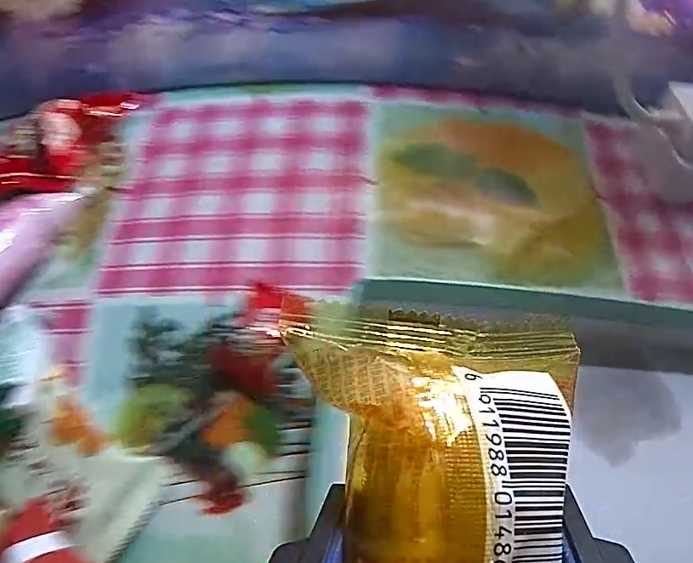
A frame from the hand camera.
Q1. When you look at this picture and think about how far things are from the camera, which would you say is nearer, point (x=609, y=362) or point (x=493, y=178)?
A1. Point (x=609, y=362)

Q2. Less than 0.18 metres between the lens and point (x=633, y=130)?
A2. Nope

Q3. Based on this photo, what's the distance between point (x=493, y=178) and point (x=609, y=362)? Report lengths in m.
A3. Approximately 0.107 metres

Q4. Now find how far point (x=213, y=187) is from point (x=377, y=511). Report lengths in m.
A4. Approximately 0.196 metres

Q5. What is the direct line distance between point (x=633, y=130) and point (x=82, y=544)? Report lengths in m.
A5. Approximately 0.347 metres

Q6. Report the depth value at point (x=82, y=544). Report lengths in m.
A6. Approximately 0.156 metres

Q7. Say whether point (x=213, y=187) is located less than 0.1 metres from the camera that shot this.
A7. Nope

